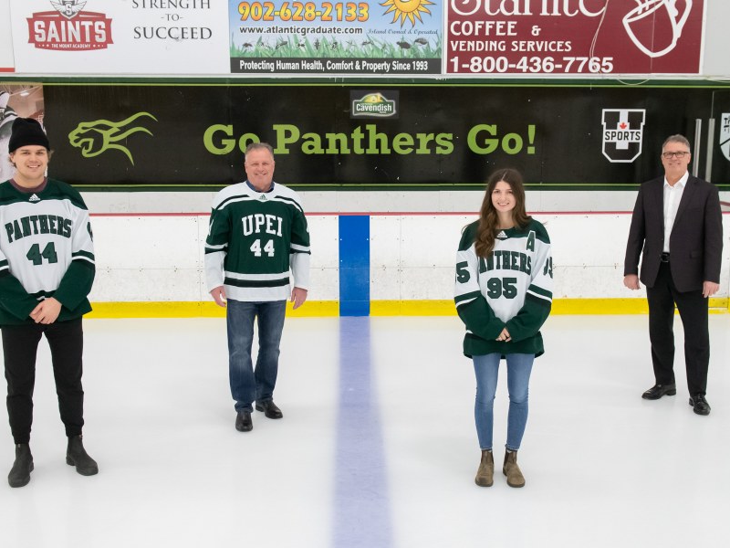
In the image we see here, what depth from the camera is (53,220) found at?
10.5ft

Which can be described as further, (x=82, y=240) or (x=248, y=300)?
(x=248, y=300)

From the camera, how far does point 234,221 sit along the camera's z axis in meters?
3.86

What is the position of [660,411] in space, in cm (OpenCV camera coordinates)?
(162, 75, 436)

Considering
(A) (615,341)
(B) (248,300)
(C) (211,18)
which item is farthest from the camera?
(C) (211,18)

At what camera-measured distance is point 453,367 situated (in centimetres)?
528

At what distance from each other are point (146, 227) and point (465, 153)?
154 inches

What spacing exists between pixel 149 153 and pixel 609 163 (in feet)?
17.2

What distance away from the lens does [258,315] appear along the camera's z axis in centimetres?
408

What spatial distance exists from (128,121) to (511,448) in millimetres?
6737

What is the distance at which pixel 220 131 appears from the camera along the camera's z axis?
880 centimetres

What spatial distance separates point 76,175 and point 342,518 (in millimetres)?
6866

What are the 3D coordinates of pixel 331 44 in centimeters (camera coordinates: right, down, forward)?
(-36, -248, 852)

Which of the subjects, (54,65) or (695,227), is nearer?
(695,227)

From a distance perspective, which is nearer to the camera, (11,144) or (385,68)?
(11,144)

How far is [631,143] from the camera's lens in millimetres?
9125

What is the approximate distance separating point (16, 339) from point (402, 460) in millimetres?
1774

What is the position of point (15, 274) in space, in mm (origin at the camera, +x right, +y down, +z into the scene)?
(-1426, 2, 3202)

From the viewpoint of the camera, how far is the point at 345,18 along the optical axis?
848 cm

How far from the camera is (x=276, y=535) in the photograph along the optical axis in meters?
2.94

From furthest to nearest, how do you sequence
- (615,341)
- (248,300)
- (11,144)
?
(615,341), (248,300), (11,144)

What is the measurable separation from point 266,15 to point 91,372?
15.7ft

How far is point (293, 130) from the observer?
8862mm
